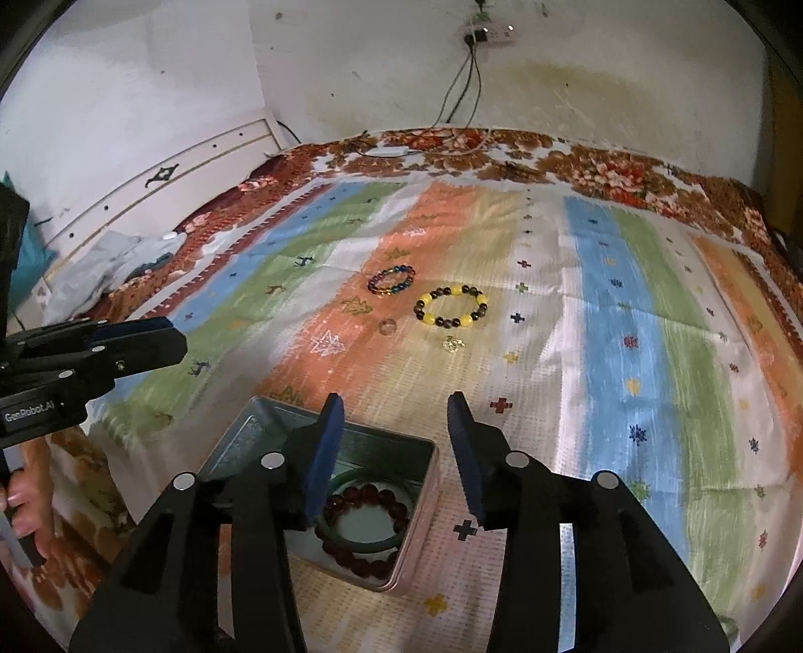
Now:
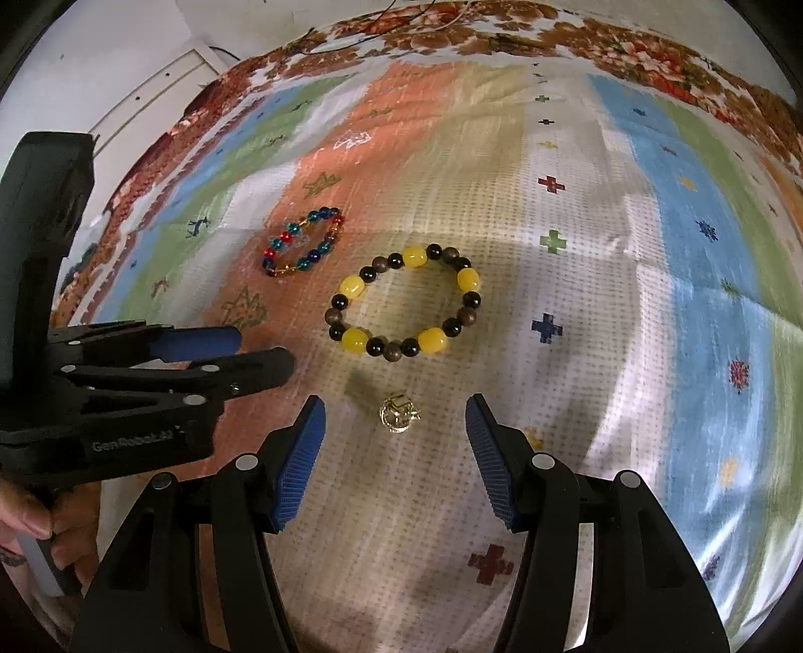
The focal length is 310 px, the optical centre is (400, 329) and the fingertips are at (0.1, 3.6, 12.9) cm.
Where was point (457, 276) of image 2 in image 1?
[476, 298]
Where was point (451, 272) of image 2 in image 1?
[473, 297]
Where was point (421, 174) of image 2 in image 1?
[456, 256]
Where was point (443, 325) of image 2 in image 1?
[471, 314]
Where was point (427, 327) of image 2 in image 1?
[463, 315]
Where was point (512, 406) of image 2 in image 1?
[502, 343]
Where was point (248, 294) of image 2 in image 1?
[359, 299]
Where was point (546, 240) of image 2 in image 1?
[518, 286]
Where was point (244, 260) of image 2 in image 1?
[352, 284]
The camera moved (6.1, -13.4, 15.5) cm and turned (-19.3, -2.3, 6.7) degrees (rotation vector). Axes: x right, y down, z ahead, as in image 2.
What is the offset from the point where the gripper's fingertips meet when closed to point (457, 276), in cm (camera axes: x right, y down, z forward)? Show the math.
In image 1: (476, 298)
Lens distortion: small
Without the rotation = (476, 298) rotated by (19.3, 2.3, -6.7) degrees = (487, 173)
Parallax in y = 173 − 276 = -103 px
Pixels from centre = 173 − 329 = -156 px
Depth = (focal length × move down − pixels from centre × move ahead) ÷ parallax = (310 × (-13.4) − (-156) × 15.5) ÷ (-103) = (-4154 − (-2418)) ÷ (-103) = -1736 ÷ (-103) = 16.9 cm
Right of the camera = (x − centre x) × depth ÷ focal length = (457 − 400) × 16.9 ÷ 310 = 3.1 cm
Down from the camera = (y − centre y) × depth ÷ focal length = (276 − 329) × 16.9 ÷ 310 = -2.9 cm
Offset = (right, down, depth) − fingertips = (3.1, -2.9, 16.9) − (0.1, 3.6, 12.9) = (3.0, -6.5, 4.0) cm
Between the fingers? no
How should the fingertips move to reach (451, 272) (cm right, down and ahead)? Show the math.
In image 1: (473, 297)
Lens distortion: small
Without the rotation = (473, 297) rotated by (19.3, 2.3, -6.7) degrees = (483, 172)
Parallax in y = 172 − 272 = -100 px
Pixels from centre = 172 − 329 = -157 px
Depth = (focal length × move down − pixels from centre × move ahead) ÷ parallax = (310 × (-13.4) − (-157) × 15.5) ÷ (-100) = (-4154 − (-2433.5)) ÷ (-100) = -1720.5 ÷ (-100) = 17.2 cm
Right of the camera = (x − centre x) × depth ÷ focal length = (451 − 400) × 17.2 ÷ 310 = 2.8 cm
Down from the camera = (y − centre y) × depth ÷ focal length = (272 − 329) × 17.2 ÷ 310 = -3.2 cm
Offset = (right, down, depth) − fingertips = (2.8, -3.2, 17.2) − (0.1, 3.6, 12.9) = (2.7, -6.8, 4.3) cm
Between the fingers? no
